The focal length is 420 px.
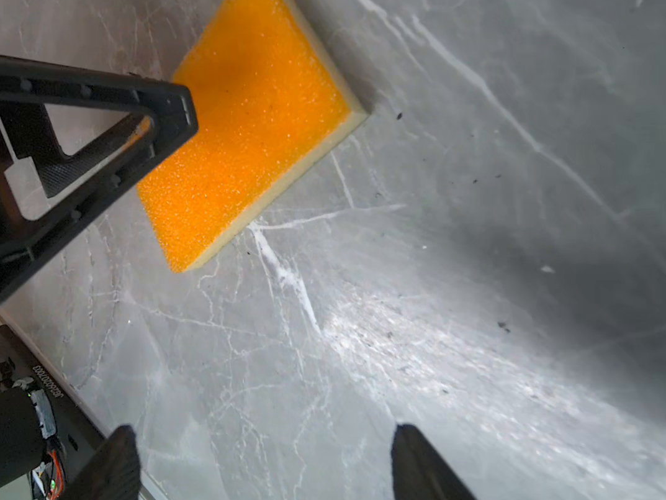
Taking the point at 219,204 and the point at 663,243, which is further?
the point at 219,204

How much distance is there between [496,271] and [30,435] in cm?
34.5

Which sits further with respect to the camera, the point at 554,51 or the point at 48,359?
the point at 48,359

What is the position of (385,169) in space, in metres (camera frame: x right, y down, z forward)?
(0.018, -0.028, 0.157)

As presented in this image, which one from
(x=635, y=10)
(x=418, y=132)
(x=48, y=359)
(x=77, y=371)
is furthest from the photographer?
(x=48, y=359)

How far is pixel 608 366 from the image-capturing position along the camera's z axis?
136 mm

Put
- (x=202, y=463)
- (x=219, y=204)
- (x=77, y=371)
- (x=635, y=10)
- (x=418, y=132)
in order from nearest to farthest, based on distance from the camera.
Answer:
(x=635, y=10)
(x=418, y=132)
(x=219, y=204)
(x=202, y=463)
(x=77, y=371)

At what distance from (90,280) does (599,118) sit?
0.29 metres

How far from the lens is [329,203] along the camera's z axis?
0.561 feet

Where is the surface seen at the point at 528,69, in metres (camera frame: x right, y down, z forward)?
(0.057, -0.051, 0.131)

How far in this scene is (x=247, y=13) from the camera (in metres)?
0.15

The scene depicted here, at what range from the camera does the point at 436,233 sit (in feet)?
0.50

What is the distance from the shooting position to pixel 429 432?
0.546 ft

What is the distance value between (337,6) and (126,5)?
0.462 ft

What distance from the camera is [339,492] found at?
7.50 inches

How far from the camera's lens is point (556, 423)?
5.72 inches

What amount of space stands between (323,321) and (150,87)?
0.11 m

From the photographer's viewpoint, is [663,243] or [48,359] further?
[48,359]

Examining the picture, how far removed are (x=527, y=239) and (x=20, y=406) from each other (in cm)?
36.2

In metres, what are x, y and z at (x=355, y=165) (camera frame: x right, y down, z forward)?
(0.008, -0.031, 0.163)

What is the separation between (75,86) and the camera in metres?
0.10

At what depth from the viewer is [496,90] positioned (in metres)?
0.14

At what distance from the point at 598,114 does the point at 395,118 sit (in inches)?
2.26
